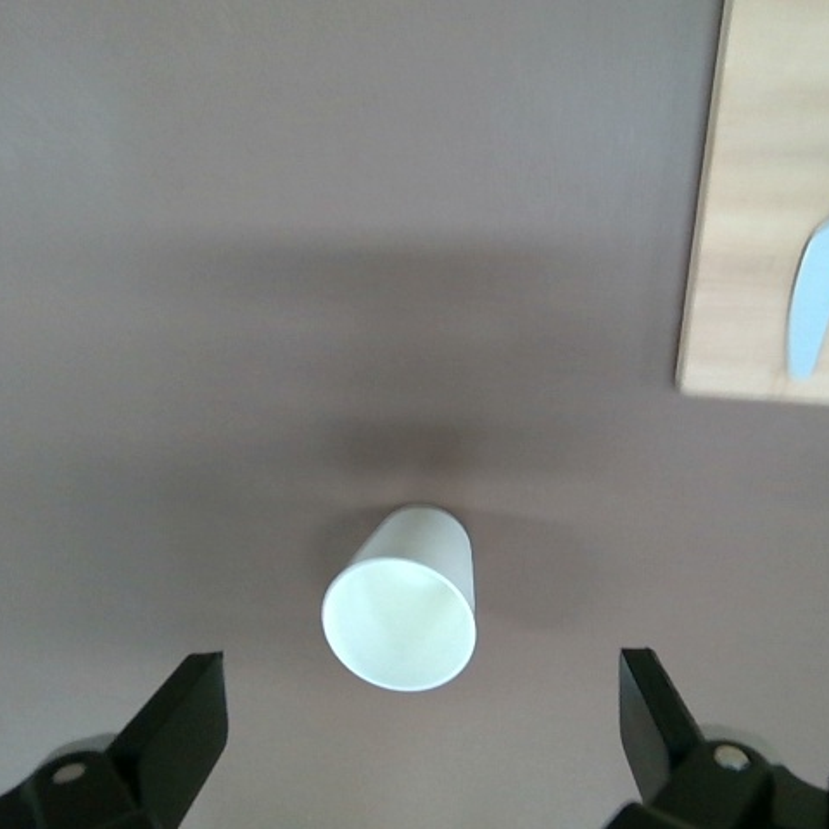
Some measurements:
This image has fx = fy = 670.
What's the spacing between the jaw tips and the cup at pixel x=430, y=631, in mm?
Right now, the cup at pixel x=430, y=631 is 183 mm from the gripper tips.
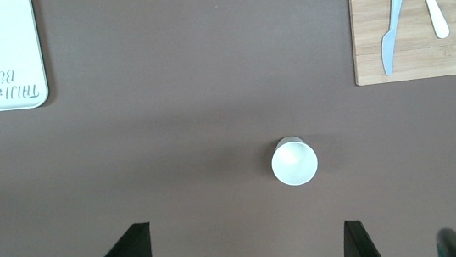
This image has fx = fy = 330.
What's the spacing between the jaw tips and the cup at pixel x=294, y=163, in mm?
Right now, the cup at pixel x=294, y=163 is 394 mm from the gripper tips.
